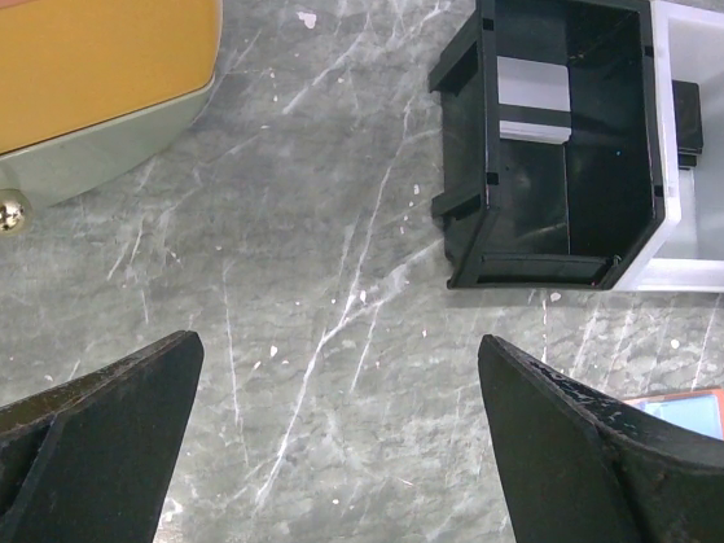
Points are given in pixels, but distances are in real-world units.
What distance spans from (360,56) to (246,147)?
103 mm

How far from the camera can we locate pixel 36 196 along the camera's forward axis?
0.822ft

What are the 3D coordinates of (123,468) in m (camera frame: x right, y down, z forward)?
(-0.047, 0.039, 0.099)

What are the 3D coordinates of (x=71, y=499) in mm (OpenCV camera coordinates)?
(-47, 37, 81)

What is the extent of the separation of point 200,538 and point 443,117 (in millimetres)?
313

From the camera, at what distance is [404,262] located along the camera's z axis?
343 mm

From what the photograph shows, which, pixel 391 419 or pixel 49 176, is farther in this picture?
pixel 391 419

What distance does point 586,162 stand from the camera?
36.2cm

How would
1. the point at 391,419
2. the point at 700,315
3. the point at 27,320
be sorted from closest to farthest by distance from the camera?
the point at 27,320, the point at 391,419, the point at 700,315

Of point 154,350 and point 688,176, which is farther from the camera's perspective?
point 688,176

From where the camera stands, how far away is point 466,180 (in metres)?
0.31

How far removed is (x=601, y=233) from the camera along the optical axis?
1.133 feet

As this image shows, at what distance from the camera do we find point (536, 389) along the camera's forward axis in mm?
102

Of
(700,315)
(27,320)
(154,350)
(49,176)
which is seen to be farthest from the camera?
(700,315)

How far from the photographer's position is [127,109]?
0.692 feet

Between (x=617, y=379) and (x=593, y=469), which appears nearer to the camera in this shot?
(x=593, y=469)

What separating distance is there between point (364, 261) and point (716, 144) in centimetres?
29.6

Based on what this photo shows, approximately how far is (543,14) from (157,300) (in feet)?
0.97

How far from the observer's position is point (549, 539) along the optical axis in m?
0.09

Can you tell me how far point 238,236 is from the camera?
1.040 ft

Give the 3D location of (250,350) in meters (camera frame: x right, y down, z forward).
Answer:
(-0.069, 0.049, 0.311)

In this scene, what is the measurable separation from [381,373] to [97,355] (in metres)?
0.17

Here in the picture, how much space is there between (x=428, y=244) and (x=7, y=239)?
25.5 cm
